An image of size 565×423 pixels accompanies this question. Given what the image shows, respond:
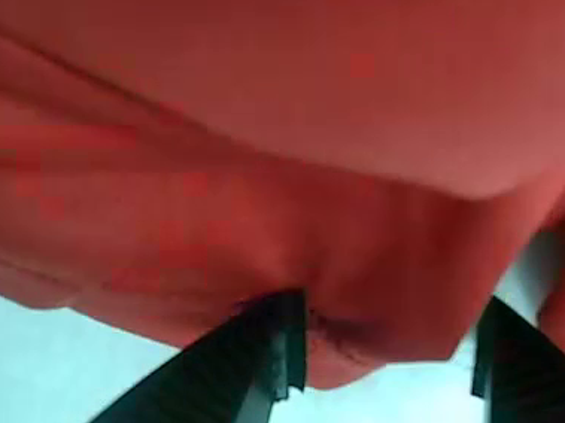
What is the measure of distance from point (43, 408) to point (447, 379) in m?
0.077

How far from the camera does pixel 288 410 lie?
0.128 m

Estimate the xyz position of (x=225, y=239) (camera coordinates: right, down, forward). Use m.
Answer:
(-0.010, 0.005, 0.122)

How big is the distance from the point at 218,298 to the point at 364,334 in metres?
0.028

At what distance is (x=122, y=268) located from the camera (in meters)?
0.123

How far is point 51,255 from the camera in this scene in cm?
12.2

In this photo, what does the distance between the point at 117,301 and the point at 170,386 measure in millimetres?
29

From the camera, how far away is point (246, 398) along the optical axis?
10.0 cm

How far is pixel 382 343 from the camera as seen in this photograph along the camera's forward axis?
124mm

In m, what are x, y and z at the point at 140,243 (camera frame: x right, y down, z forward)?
(-0.025, 0.006, 0.122)

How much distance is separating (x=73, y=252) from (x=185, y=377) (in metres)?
0.033

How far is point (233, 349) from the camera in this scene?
111mm

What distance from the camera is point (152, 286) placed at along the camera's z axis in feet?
0.406

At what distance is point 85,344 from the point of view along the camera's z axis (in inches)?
5.04

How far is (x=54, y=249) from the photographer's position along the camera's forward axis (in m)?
0.121

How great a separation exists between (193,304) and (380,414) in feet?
0.136

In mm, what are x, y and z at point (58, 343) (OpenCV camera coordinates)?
(-41, 24, 128)
